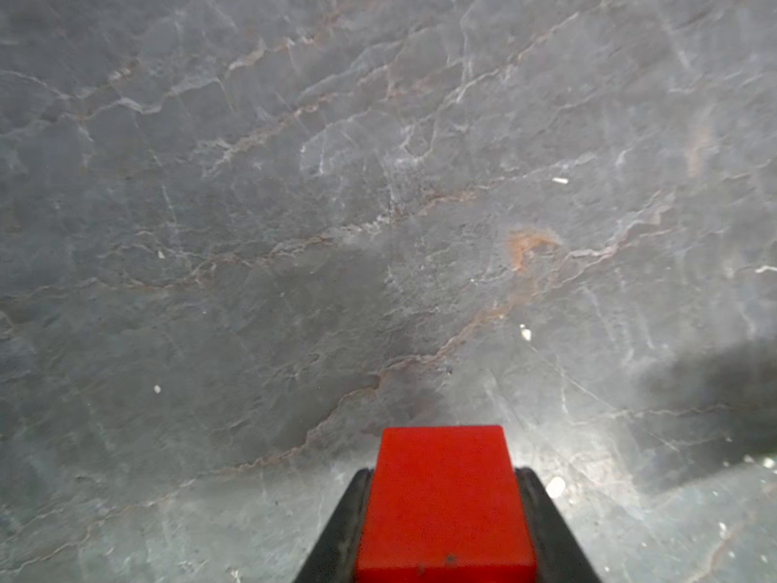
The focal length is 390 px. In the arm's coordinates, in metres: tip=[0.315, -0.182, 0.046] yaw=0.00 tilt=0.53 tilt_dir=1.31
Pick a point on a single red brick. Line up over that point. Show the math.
Single red brick: pixel (442, 533)
Spot straight below the gripper: (442, 501)
Gap right in the picture: about -0.003 m
Gap up in the picture: about 0.006 m, ignoring height (the point only appears below the landing spot because of the viewpoint)
Picture right, in the arm's axes = (cos(yaw), sin(yaw)) = (cos(0.00), sin(0.00)) = (1.000, 0.000)
Picture up, in the arm's axes = (-sin(yaw), cos(yaw)) = (0.000, 1.000)
Move = gap right * picture right + gap up * picture up = -0.003 * (1.000, 0.000) + 0.006 * (0.000, 1.000) = (-0.003, 0.006) m
Goal = tip + move = (0.315, -0.182) + (-0.003, 0.006) = (0.312, -0.176) m
Distance to move = sqrt((-0.003)^2 + 0.006^2) = 0.007 m
Lined up to begin with (within 0.02 m)? 0.007 < 0.02, so yes
